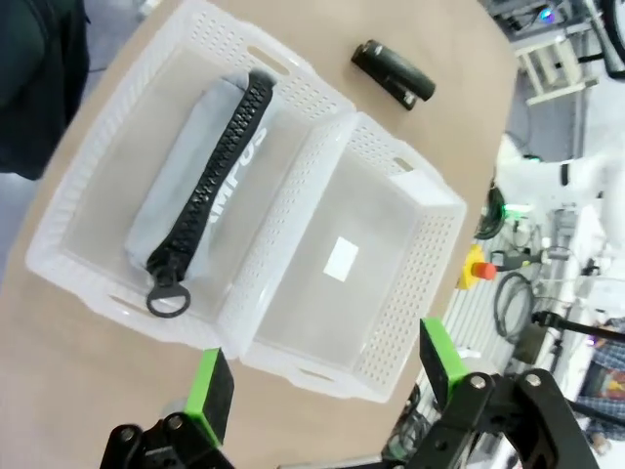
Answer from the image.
Estimate the actual length of the white sticker at (342, 259). Roughly is fine.
49 mm
If I'm looking through this camera, how far away is the black stapler at (406, 83)? Roughly is fine.
436 mm
Find the distance between the grey pouch at (227, 103) and the camera. Roughly is fine.
337 mm
